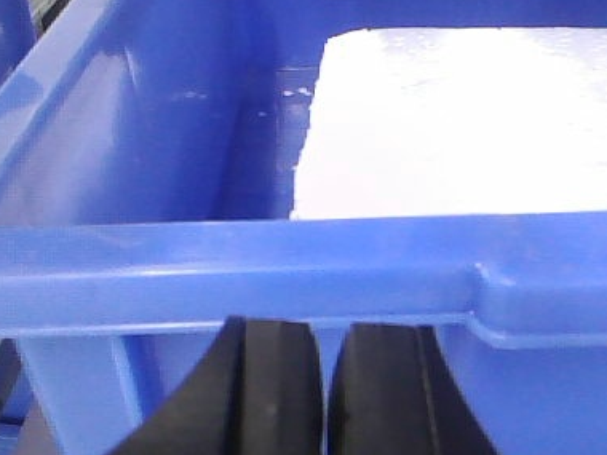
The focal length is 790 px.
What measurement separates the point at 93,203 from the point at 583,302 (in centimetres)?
14.3

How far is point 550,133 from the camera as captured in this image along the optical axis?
1.194ft

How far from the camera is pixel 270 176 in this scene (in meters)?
0.47

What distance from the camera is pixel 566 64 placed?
426mm

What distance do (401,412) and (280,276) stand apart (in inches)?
1.84

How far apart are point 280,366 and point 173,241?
5.0 centimetres

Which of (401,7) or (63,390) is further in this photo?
(401,7)

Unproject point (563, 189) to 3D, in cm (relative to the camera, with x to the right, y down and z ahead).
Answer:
(10.6, -1.6, 32.3)

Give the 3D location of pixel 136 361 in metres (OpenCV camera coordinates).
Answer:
(-0.034, 0.028, 0.163)

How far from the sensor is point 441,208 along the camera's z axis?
315 mm

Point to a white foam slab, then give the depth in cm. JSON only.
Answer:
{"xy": [548, 120], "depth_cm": 37.5}

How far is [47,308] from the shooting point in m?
0.15

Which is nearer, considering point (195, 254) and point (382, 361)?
point (382, 361)

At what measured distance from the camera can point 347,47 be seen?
1.464 feet

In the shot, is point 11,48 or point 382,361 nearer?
point 382,361

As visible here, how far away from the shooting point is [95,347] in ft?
0.55

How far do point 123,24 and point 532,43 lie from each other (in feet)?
0.89

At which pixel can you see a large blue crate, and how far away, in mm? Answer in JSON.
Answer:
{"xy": [213, 270], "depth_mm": 138}

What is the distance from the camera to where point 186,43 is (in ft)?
1.27
